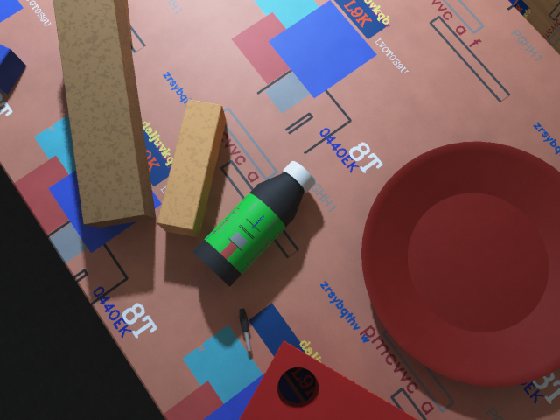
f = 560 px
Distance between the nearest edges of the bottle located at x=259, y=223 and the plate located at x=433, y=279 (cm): 5.5 cm
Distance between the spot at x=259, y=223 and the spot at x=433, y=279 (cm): 16.9 cm
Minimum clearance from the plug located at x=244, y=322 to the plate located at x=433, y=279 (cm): 11.0 cm
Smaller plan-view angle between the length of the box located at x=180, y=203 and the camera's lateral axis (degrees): 79°
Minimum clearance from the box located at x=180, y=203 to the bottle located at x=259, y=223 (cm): 1.0 cm
